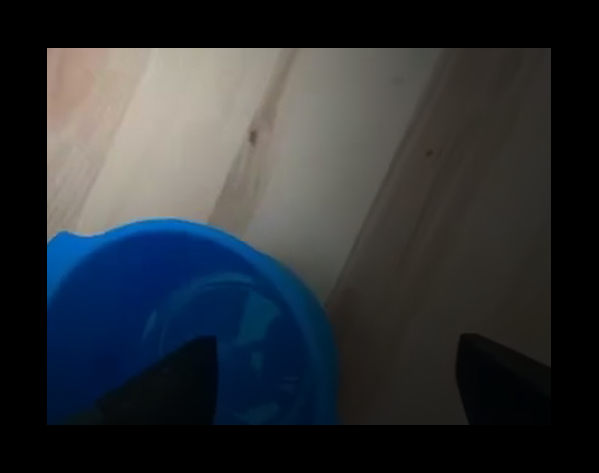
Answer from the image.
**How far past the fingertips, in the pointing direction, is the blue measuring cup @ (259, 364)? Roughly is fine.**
0.04 metres

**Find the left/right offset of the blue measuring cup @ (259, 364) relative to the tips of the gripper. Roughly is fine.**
left 0.02 metres

